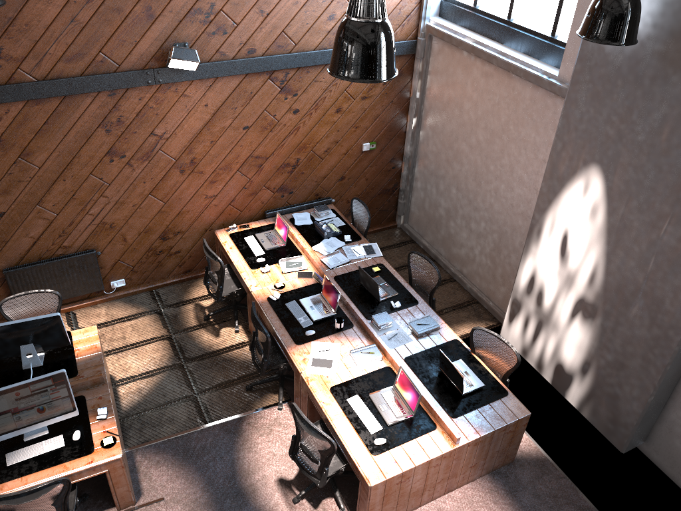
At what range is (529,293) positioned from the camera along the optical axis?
658cm

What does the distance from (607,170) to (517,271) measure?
2.15 metres

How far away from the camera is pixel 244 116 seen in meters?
7.15

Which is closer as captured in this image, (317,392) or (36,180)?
(317,392)

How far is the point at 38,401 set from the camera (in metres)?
4.91

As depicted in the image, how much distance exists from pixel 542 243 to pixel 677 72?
2185mm

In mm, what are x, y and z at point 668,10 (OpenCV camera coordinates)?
(2463, -1838, 4434)

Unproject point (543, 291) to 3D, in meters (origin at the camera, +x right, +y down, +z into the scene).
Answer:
(2.19, 0.38, 6.37)

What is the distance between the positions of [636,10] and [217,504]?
17.5 ft

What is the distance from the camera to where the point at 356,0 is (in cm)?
342

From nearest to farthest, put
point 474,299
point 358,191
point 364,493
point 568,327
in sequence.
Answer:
point 364,493 → point 568,327 → point 474,299 → point 358,191

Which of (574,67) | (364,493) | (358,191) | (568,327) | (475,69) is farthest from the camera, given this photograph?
(358,191)

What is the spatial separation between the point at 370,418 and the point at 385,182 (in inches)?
171

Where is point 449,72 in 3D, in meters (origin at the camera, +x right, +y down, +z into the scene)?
(1.37, -2.31, 7.43)

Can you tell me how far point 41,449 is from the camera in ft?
16.1

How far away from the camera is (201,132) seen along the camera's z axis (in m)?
7.00

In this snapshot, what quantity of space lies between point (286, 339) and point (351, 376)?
0.82 meters

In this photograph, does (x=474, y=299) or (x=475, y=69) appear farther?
(x=474, y=299)

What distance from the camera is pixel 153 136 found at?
22.2 feet

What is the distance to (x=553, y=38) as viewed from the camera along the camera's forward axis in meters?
6.16

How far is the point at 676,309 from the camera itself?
16.3ft

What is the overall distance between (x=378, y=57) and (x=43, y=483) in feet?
12.6

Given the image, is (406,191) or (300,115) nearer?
(300,115)
